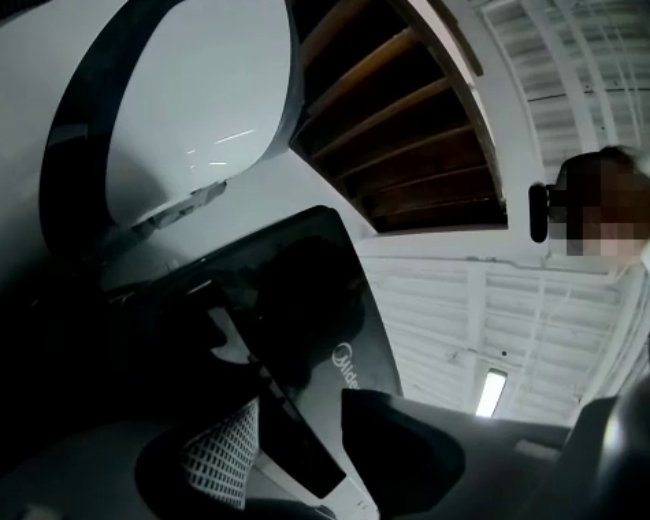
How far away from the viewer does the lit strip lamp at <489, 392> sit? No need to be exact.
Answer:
Looks like 162 centimeters.
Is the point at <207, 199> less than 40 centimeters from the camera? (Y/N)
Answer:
N
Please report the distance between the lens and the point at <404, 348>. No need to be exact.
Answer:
318 centimeters.
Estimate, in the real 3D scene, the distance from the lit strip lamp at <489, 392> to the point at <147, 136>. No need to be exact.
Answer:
The distance is about 287 centimeters.
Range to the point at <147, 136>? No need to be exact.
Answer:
The camera is 19 centimeters from the point at <147, 136>.
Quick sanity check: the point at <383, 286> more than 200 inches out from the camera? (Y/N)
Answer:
N
